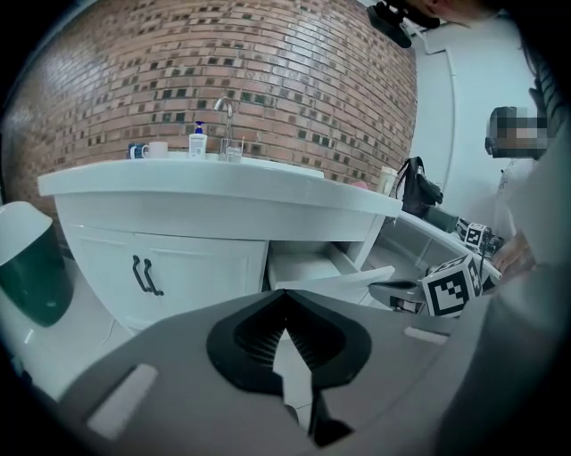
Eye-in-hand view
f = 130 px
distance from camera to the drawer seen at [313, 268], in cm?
The drawer seen at [313, 268] sits about 42.2 centimetres away.
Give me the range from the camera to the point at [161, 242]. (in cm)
21.6 centimetres, roughly.
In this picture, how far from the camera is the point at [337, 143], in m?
0.698 metres from the camera.
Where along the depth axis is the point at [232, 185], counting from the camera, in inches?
I'd estimate 7.2 inches.
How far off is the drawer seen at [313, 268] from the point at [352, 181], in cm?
My estimate is 71.0 centimetres.
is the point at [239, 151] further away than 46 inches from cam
no
